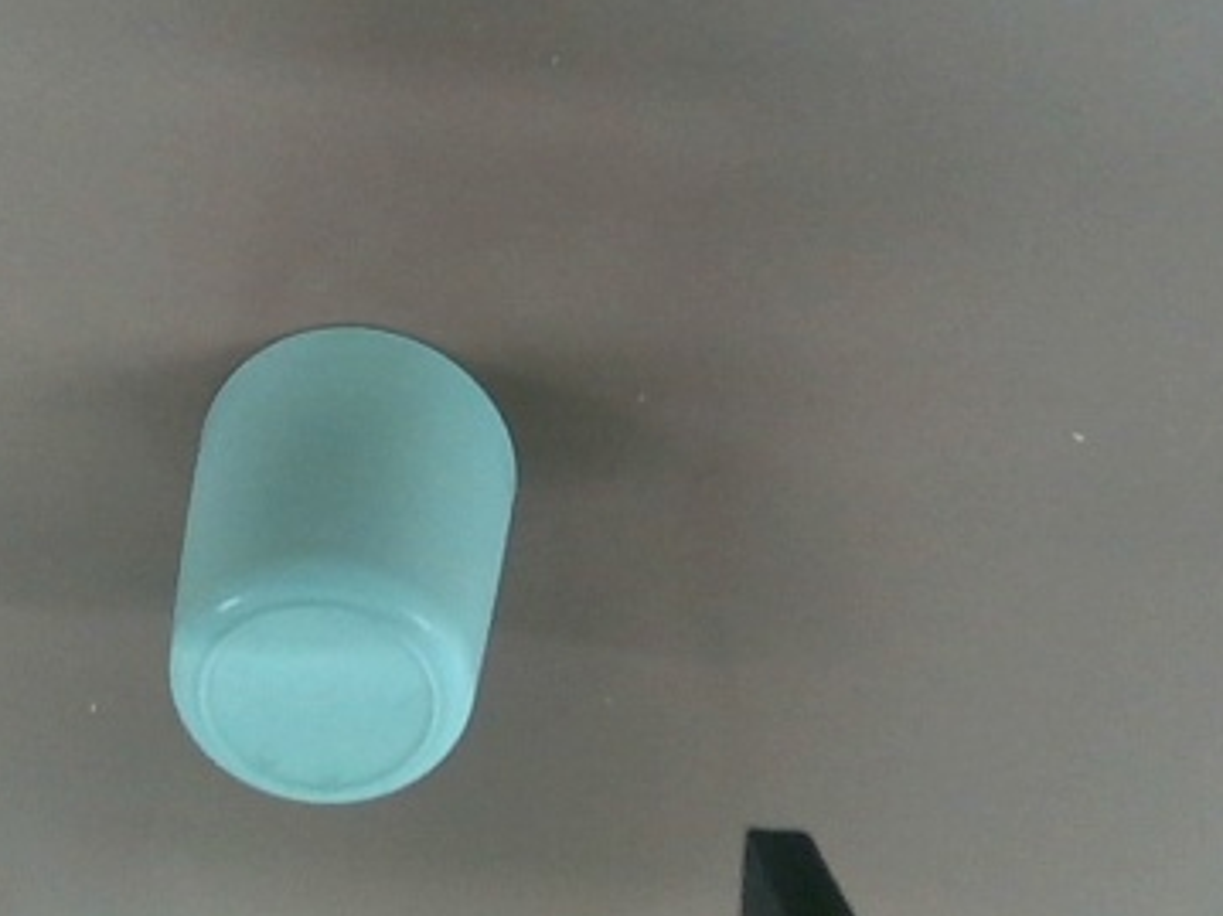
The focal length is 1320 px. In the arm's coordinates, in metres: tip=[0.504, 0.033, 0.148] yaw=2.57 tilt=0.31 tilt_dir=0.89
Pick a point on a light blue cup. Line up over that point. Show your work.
Light blue cup: pixel (352, 502)
Where the gripper would land: (410, 469)
Gap right in the image: about -0.010 m
Gap up in the image: about -0.002 m
Image right, in the arm's axes = (cos(yaw), sin(yaw)) = (cos(2.57), sin(2.57)) = (-0.841, 0.541)
Image up, in the arm's axes = (-sin(yaw), cos(yaw)) = (-0.541, -0.841)
Move = gap right * image right + gap up * image up = -0.010 * (-0.841, 0.541) + (-0.002) * (-0.541, -0.841) = (0.009, -0.004) m
New position = tip + move = (0.504, 0.033) + (0.009, -0.004) = (0.513, 0.029) m
Distance to move = sqrt(0.009^2 + (-0.004)^2) = 0.010 m
Already lined up (within 0.02 m)? 0.010 < 0.02, so yes
